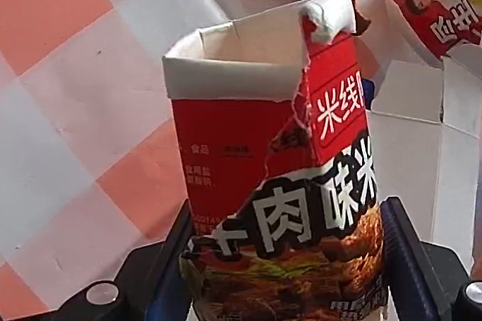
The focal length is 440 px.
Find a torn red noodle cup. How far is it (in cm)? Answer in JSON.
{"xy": [284, 259], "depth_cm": 8.7}
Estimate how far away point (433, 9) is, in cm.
24.1
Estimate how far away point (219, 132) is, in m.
0.081
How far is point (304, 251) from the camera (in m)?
0.087
